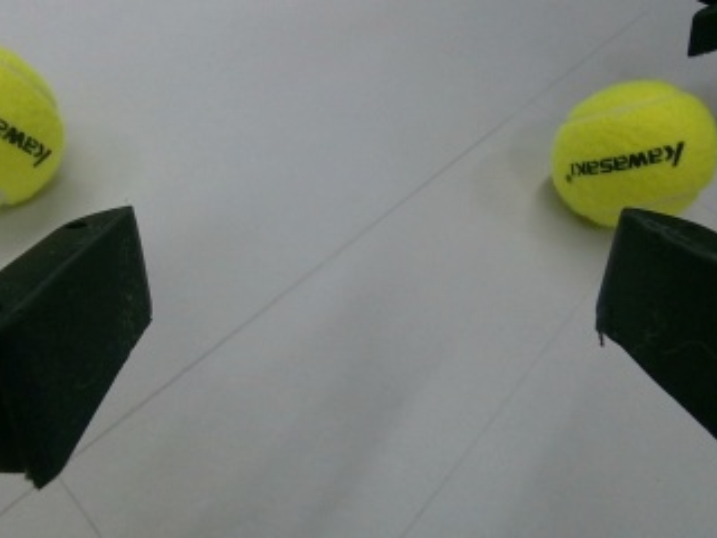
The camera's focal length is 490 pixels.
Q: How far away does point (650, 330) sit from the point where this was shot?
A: 3.2 inches, roughly.
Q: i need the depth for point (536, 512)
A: I'd estimate 6.5 inches.
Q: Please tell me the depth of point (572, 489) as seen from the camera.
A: 6.7 inches.
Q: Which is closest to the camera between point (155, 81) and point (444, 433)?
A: Point (444, 433), I think.
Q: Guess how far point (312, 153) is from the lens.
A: 9.8 inches or so.
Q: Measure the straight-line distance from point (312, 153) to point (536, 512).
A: Roughly 7.2 inches.
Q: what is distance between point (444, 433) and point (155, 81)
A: Roughly 9.1 inches.
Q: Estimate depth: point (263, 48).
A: Close to 11.6 inches.
